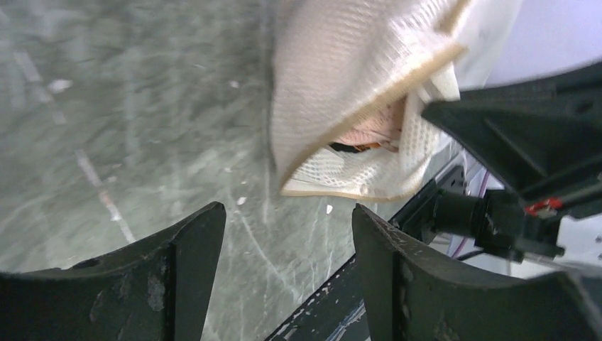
**I need to center on the tan cloth at (366, 55). Shift left or right?**
right

**By how much should the gripper move forward to bring its tips level with the tan cloth at (366, 55), in centimetres? Roughly is fine. Leave out the unit.**
7

